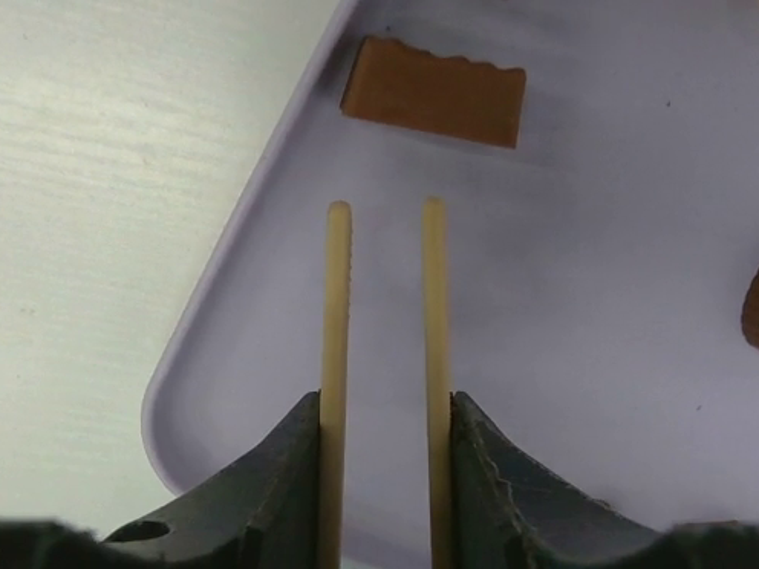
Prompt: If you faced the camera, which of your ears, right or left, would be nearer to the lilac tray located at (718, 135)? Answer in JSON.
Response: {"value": "left"}

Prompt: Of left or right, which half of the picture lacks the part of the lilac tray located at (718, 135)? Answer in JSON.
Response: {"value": "left"}

